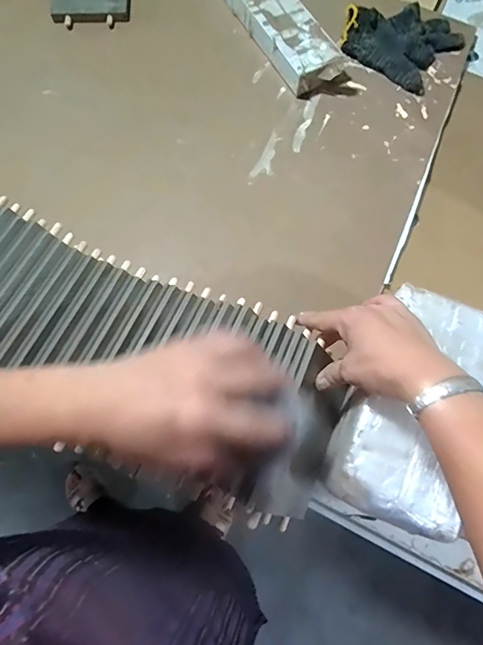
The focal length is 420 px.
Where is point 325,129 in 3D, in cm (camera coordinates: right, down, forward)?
(11.9, -27.5, 58.0)

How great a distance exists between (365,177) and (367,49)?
21.1 centimetres

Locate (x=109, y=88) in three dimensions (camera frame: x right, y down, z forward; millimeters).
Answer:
(-229, -408, 712)

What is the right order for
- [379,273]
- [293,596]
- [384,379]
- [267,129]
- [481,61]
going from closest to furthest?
[384,379]
[379,273]
[267,129]
[481,61]
[293,596]

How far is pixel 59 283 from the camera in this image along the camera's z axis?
40.8 centimetres

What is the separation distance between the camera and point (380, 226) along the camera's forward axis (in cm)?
54.0

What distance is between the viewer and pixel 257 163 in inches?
22.12

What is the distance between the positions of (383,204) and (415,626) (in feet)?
3.824

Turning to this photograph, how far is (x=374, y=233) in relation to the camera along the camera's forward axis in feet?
1.762

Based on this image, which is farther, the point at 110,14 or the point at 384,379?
the point at 110,14

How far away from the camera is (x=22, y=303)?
0.400 meters

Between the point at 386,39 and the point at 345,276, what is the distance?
0.383 metres

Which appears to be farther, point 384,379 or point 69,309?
point 69,309

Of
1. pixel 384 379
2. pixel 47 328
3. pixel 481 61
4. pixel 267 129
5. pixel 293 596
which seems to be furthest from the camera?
pixel 293 596

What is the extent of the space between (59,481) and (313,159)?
4.132 feet

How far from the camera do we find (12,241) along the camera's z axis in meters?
0.423

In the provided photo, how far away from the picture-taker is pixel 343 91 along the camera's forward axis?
0.603 metres

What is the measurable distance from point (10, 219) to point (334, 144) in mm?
421

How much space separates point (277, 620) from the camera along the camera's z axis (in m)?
1.279

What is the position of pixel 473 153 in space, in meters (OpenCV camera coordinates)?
(0.336, -0.245, 0.585)

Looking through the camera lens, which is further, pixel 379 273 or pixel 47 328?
pixel 379 273

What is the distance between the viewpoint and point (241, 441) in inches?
11.70

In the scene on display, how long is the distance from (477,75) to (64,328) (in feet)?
2.298
